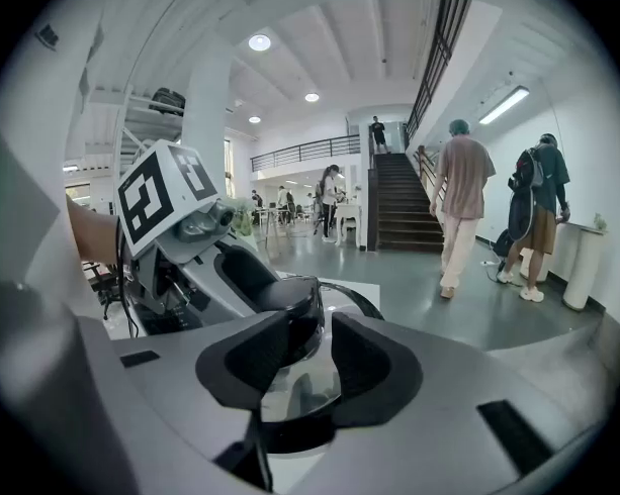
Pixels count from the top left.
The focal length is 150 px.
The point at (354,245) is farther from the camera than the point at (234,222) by 2.3 m.
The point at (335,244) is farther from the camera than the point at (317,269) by 0.9 m.
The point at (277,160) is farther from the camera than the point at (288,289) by 6.4 m.
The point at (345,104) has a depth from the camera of 5.0 m.
